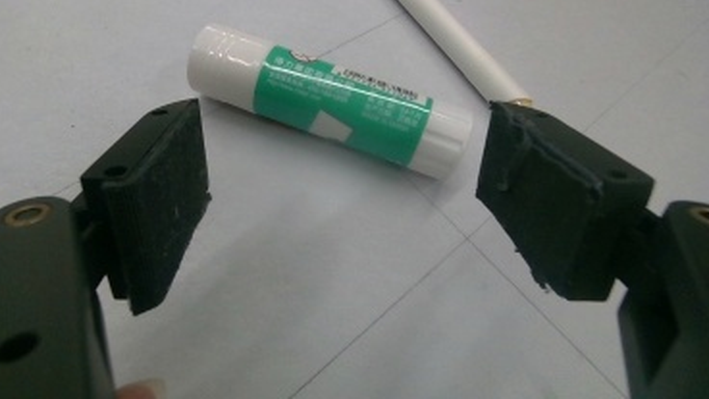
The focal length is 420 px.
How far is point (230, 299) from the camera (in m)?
0.12
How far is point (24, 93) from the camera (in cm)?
15.4
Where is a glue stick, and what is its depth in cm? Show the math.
Location: (363, 112)
Opposite edges: (191, 51), (463, 148)
Span in pixels = √((463 − 191)² + (148 − 51)²) = 289 px
Real span ≈ 9.5 cm
Depth = focal length × real span ÷ span in pixels = 420 × 9.5 ÷ 289 = 13.8 cm
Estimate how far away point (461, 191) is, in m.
0.15
